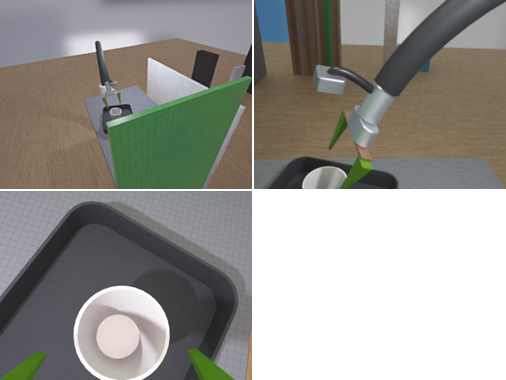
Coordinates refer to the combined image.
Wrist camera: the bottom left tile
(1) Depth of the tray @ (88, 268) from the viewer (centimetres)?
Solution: 29.7 cm.
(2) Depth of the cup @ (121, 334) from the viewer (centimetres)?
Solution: 27.4 cm.
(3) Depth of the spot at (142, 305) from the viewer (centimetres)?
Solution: 22.5 cm.
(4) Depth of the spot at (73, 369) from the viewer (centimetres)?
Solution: 26.3 cm.
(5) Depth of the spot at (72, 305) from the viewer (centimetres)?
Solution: 28.3 cm.
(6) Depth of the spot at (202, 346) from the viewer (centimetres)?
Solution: 27.4 cm.
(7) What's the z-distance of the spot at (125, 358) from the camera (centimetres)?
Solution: 26.1 cm.
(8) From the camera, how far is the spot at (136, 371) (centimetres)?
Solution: 20.2 cm.
